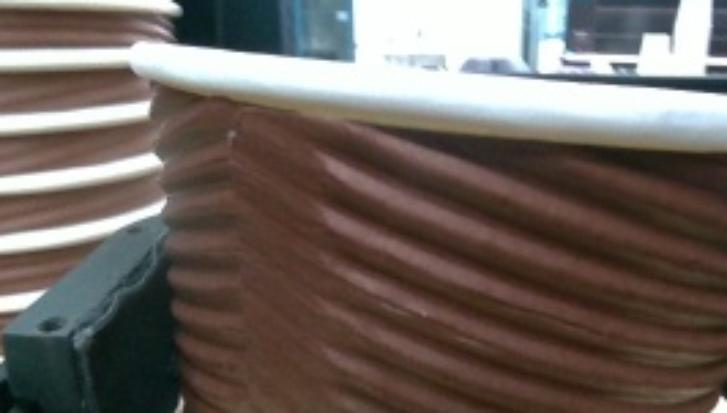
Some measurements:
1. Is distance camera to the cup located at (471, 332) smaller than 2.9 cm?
no
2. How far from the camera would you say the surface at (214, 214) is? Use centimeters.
6.6 cm
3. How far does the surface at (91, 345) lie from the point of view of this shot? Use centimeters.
6.7 cm
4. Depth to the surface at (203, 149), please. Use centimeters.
6.4 cm
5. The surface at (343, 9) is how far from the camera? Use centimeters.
199.4 cm
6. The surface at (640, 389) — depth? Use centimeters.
6.1 cm
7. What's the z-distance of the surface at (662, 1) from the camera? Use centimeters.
162.2 cm
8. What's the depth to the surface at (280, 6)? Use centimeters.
152.4 cm
